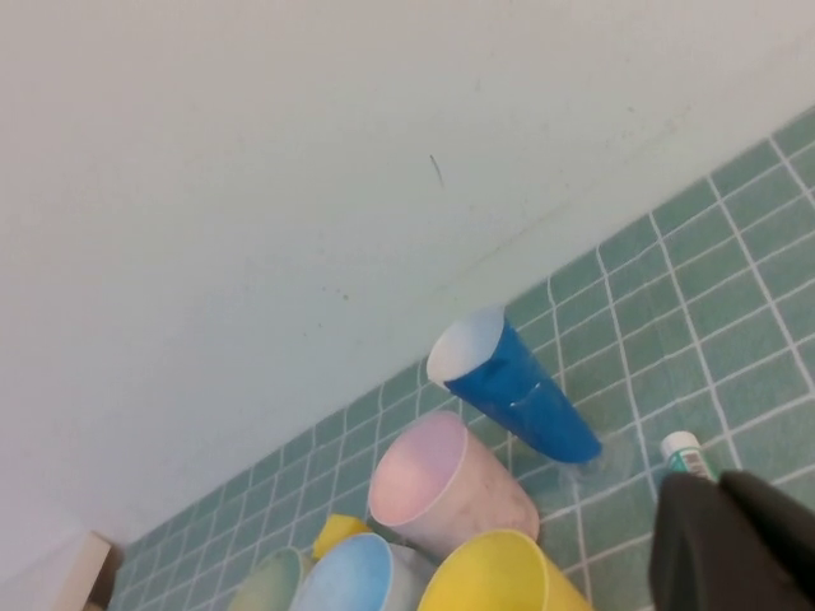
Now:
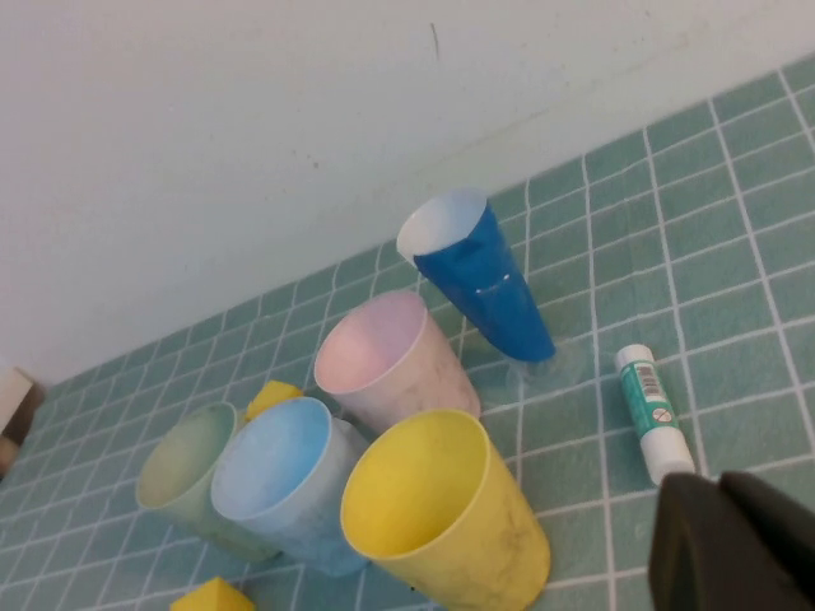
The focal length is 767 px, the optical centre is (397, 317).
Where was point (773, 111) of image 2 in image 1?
[771, 178]
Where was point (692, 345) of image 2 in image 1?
[734, 423]
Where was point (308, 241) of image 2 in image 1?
[350, 367]
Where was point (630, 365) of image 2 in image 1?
[676, 454]
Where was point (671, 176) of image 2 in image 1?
[685, 255]
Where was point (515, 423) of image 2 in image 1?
[574, 527]
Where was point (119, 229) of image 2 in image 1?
[173, 387]
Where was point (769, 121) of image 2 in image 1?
[769, 188]
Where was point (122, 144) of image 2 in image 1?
[166, 309]
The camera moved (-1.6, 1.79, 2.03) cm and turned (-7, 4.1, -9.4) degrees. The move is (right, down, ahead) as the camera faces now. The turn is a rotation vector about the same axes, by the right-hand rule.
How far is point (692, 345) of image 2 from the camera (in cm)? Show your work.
Same point in image 1: (734, 423)
Lens distortion: small
With the camera's turn undone = (734, 423) rotated by (7, -4.1, 9.4) degrees = (653, 374)
Shift in x = 653 - 692 = -39 px
Pixels from centre = 653 - 397 = 256 px
Depth = (focal length * move right - pixels from centre * move ahead) / shift = (767 * (-1.6) - 256 * 2.03) / (-39) = (-1227.2 - 519.68) / (-39) = -1746.88 / (-39) = 44.8 cm
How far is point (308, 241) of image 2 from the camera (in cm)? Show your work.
Same point in image 1: (350, 367)
Lens distortion: small
With the camera's turn undone = (350, 367) rotated by (7, -4.1, 9.4) degrees = (295, 261)
Shift in y = 261 - 241 = 20 px
Pixels from centre = 261 - 317 = -56 px
Depth = (focal length * move down - pixels from centre * move ahead) / shift = (767 * 1.79 - (-56) * 2.03) / 20 = (1372.93 - (-113.68)) / 20 = 1486.61 / 20 = 74.3 cm
